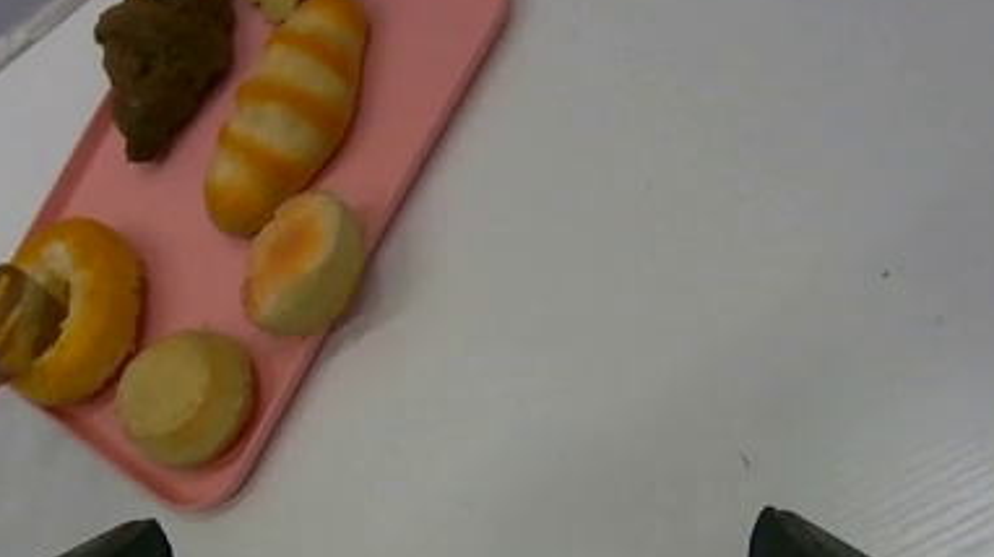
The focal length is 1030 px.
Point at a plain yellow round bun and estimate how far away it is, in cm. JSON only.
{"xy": [186, 386], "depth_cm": 45.8}
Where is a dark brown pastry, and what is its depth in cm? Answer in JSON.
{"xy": [162, 35], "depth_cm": 52.8}
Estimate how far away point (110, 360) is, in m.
0.511
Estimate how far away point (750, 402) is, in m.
0.390
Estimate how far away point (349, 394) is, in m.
0.468
